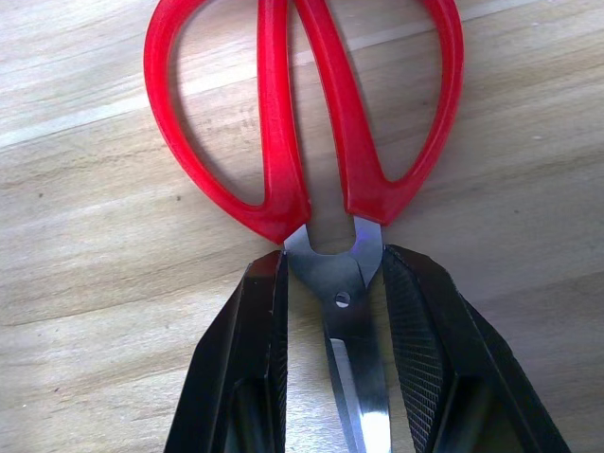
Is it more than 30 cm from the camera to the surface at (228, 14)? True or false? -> False
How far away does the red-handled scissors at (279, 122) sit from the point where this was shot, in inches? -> 4.2 in from the camera.
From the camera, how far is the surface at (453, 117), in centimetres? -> It's about 10.1 cm away.
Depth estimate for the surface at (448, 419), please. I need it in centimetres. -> Depth: 6.4 cm.
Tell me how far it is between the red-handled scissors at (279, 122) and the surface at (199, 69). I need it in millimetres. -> roughly 31 mm
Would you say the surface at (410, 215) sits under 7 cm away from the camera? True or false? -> False
